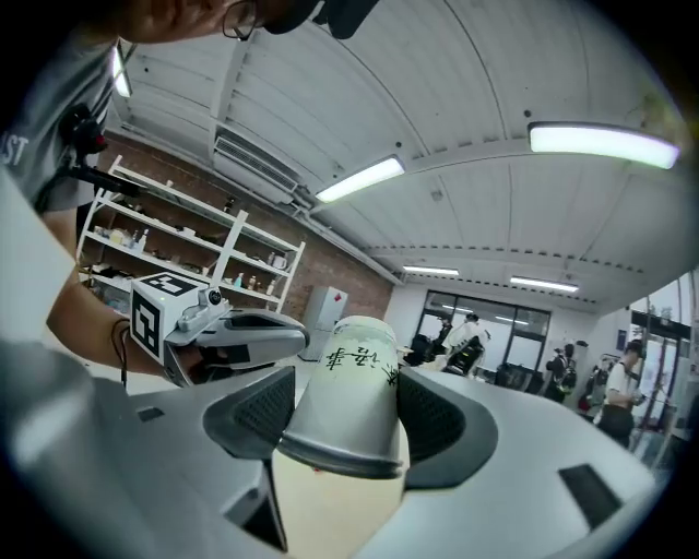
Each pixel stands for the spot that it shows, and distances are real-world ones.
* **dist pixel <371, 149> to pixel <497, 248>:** 2.64 meters.
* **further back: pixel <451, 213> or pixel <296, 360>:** Pixel <296, 360>.
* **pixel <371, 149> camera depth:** 1.55 meters.
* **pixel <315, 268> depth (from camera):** 3.64 meters.
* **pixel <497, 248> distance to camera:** 2.30 meters.
